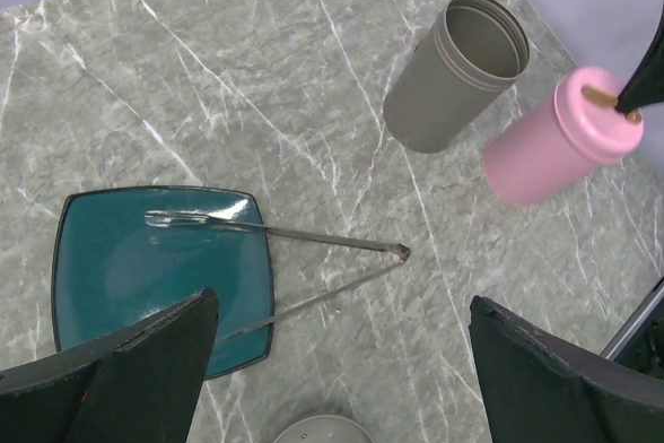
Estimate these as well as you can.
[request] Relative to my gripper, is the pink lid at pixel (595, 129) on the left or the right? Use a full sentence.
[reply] To bring the tool in line with the pink lid at pixel (595, 129), nudge it right.
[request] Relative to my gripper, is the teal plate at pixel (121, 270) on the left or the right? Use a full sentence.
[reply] To bring the tool in line with the teal plate at pixel (121, 270), nudge it left.
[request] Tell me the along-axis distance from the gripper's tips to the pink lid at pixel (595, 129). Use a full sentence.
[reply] The pink lid at pixel (595, 129) lies ahead of the gripper tips, along the gripper axis, by 11.9 inches.
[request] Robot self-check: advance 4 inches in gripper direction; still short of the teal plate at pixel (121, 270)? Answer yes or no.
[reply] yes
